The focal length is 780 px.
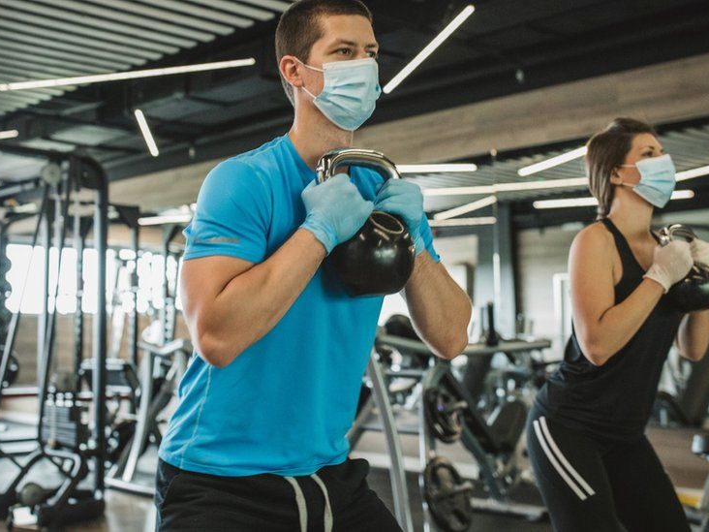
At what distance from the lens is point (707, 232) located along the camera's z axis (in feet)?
17.4

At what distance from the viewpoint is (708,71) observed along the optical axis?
5229mm

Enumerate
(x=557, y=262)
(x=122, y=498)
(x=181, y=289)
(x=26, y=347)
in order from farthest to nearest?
(x=26, y=347)
(x=557, y=262)
(x=122, y=498)
(x=181, y=289)

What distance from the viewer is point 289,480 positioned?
1.08 m

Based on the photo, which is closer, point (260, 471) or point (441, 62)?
point (260, 471)

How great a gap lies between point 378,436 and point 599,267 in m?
6.03

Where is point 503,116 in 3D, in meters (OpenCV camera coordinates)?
(1.23, -1.23, 6.47)

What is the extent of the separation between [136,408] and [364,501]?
5.85 meters

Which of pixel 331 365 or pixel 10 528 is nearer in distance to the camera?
pixel 331 365

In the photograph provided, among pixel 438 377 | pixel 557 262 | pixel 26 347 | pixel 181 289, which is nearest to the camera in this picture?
pixel 181 289

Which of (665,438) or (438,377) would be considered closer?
(438,377)

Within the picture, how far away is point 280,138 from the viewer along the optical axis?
49.1 inches

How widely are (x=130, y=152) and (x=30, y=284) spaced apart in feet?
9.60

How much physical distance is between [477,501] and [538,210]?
261 centimetres

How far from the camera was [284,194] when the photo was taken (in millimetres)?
1126

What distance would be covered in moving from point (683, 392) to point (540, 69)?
107 inches

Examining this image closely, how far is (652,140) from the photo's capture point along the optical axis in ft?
6.83

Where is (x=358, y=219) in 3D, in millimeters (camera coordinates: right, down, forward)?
(6, -64, 1086)

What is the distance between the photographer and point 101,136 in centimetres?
856

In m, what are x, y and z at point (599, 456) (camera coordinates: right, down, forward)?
(0.56, 0.44, 1.78)

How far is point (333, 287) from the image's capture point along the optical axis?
1120mm

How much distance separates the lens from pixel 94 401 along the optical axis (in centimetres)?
459

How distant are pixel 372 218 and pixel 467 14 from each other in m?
4.08
